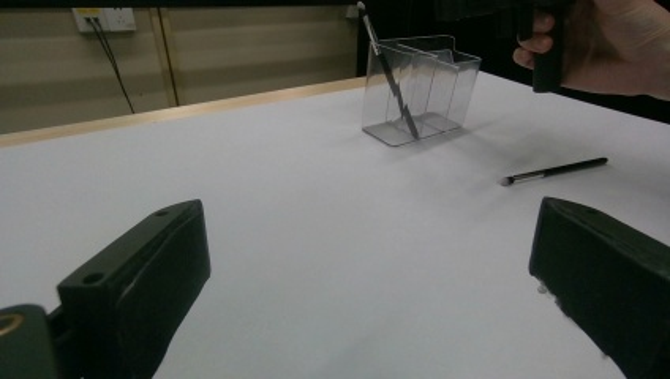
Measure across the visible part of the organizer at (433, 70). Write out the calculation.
Real size ≈ 12.3 cm
Edge pixels: (417, 140), (425, 37)
Size in the image = sqrt((425 - 417)^2 + (140 - 37)^2) = 103 px
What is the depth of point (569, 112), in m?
0.506
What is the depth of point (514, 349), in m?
0.184
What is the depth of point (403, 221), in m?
0.271
